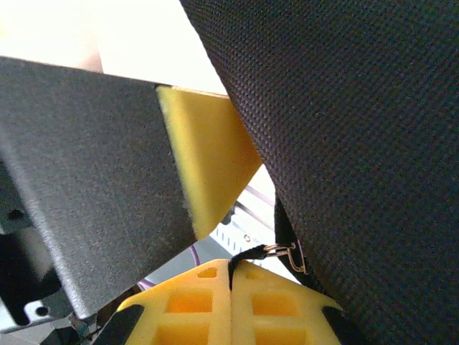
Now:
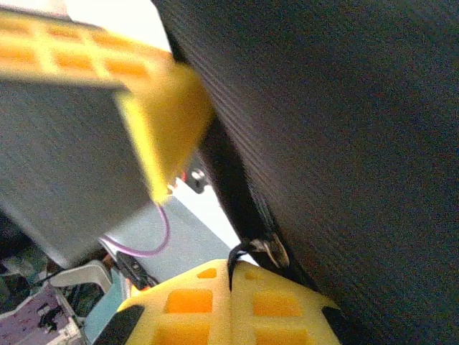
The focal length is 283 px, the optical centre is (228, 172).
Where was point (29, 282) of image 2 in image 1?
[80, 336]
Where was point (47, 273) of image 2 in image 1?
[97, 326]
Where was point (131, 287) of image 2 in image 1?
hidden
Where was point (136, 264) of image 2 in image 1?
hidden
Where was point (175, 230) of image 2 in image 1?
hidden
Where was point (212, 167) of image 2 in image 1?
moved
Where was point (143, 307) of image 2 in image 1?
on the gripper
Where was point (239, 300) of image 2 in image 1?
on the gripper
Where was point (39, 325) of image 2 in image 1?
out of view
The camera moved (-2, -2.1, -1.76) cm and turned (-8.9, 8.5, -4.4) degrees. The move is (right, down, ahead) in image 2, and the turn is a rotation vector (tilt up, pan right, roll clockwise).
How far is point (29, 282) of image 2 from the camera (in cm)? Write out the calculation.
In image 1: (80, 336)
Lens distortion: small
With the camera's turn undone = (80, 336) rotated by (8.9, -8.5, 4.4) degrees = (24, 281)
Shift in x = 24 - 29 = -5 px, too small to triangulate
Depth ≈ 221.4 cm
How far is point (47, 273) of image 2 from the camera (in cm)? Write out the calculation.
In image 1: (97, 326)
Lens distortion: small
With the camera's turn undone = (97, 326) rotated by (8.9, -8.5, 4.4) degrees = (43, 271)
Shift in x = 43 - 47 = -4 px, too small to triangulate
Depth ≈ 233.4 cm
